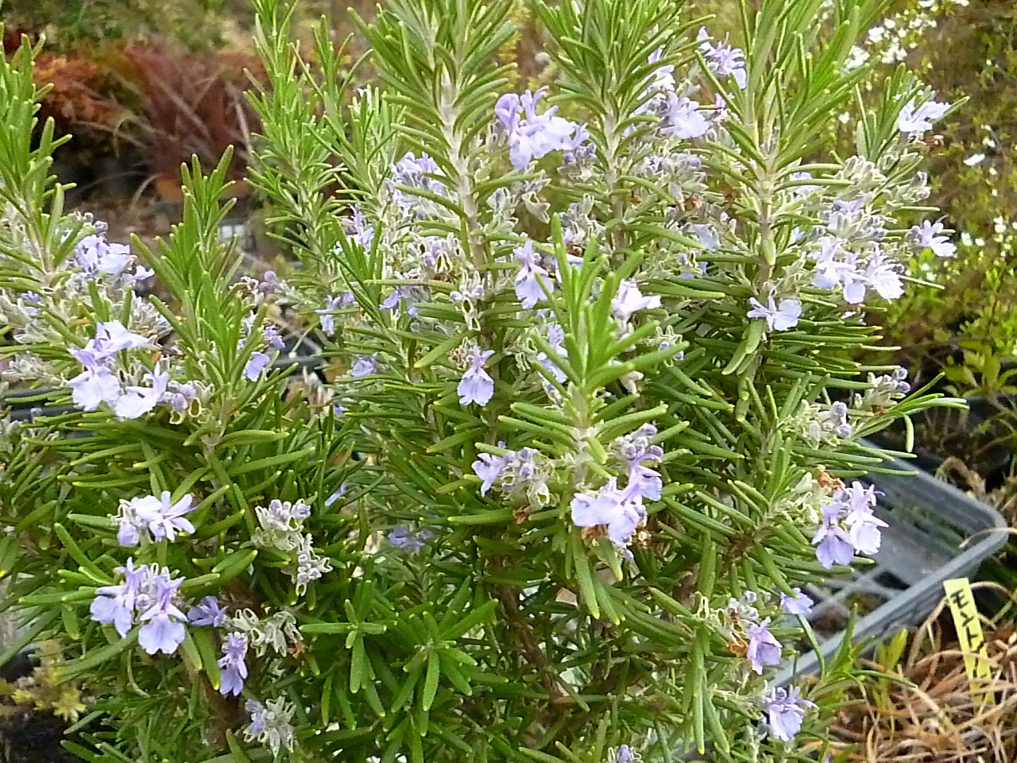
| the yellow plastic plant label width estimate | 0.7 inches. |
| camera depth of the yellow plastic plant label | 32.1 inches. |
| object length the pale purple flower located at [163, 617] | 1.0 inches. |
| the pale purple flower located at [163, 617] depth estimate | 15.1 inches. |
